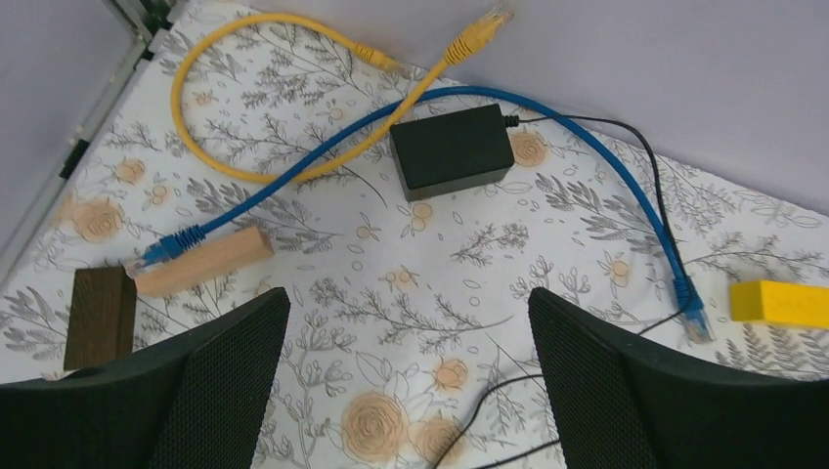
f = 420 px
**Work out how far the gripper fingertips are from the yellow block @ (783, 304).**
about 25.2 centimetres

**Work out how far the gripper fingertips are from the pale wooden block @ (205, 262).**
about 15.8 centimetres

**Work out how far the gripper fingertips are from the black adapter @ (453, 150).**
about 13.9 centimetres

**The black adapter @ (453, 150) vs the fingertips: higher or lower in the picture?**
higher

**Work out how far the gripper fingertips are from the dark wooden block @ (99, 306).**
about 21.1 centimetres

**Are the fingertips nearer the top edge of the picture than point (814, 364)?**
yes

